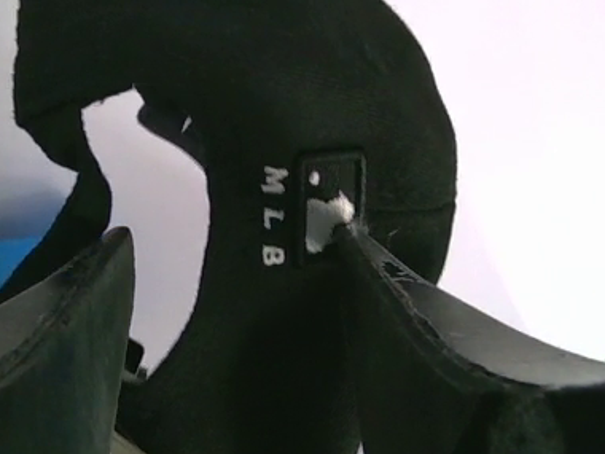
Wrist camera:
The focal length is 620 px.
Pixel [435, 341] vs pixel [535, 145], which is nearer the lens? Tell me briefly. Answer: Pixel [435, 341], by the look of it.
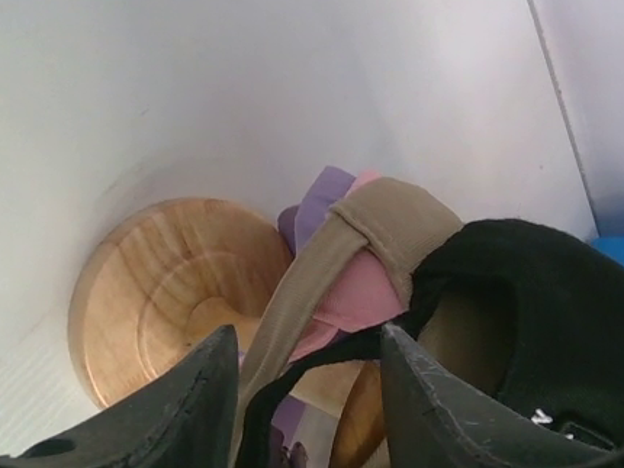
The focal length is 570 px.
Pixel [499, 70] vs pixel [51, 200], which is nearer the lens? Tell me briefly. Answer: Pixel [51, 200], by the look of it.
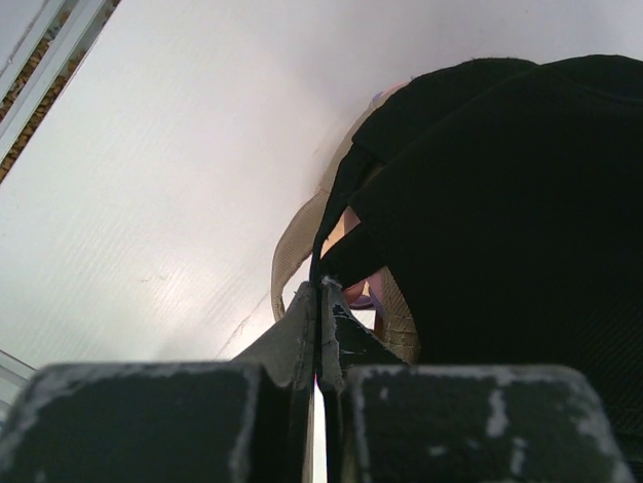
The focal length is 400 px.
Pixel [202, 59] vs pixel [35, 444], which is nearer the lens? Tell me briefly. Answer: Pixel [35, 444], by the look of it.
